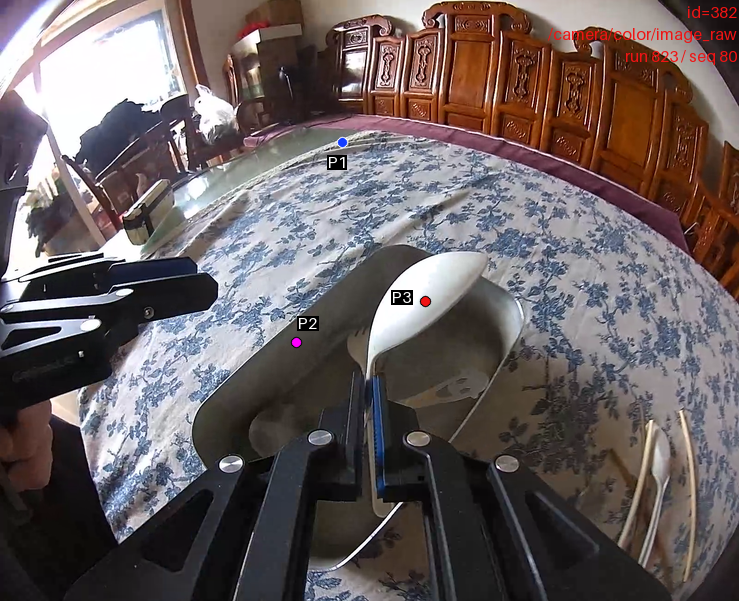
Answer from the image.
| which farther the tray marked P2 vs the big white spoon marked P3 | tray |
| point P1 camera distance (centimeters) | 58.9 |
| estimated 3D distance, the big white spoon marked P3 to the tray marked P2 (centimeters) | 11.2 |
